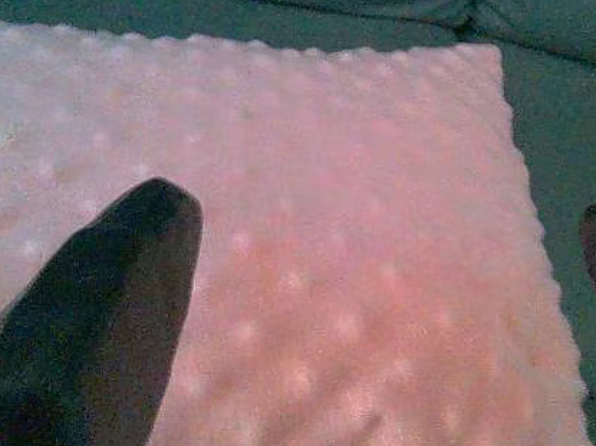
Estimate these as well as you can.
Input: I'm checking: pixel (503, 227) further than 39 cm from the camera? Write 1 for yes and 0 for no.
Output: 0
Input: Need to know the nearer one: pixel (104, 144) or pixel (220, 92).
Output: pixel (104, 144)
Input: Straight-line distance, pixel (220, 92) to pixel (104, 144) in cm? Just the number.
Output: 4.7
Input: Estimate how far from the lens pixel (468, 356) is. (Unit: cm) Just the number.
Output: 14.5
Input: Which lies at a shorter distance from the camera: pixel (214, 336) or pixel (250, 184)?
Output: pixel (214, 336)
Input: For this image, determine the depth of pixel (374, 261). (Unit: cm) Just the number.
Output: 15.6
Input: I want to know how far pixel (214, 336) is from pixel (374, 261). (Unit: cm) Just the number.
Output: 4.8
